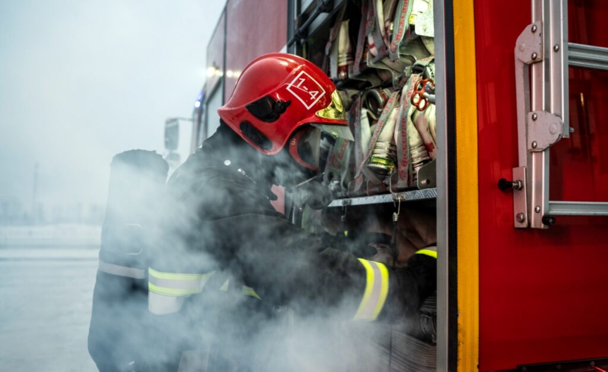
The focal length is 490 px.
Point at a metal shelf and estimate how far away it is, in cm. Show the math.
Location: (388, 198)
Opposite edges: (328, 205), (436, 193)
Apparent size = √((436 - 328)² + (205 - 193)²) = 109 px
Real size ≈ 25.8 cm
Depth = focal length · real size / apparent size = 490 · 25.8 / 109 = 116.0 cm
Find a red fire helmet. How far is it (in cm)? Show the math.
Location: (282, 101)
Opposite edges: (218, 110), (340, 100)
Apparent size = √((340 - 218)² + (110 - 100)²) = 122 px
Real size ≈ 30.2 cm
Depth = focal length · real size / apparent size = 490 · 30.2 / 122 = 121.3 cm
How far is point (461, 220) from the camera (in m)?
0.794
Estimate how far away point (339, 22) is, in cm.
155.6
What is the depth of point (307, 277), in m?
0.914
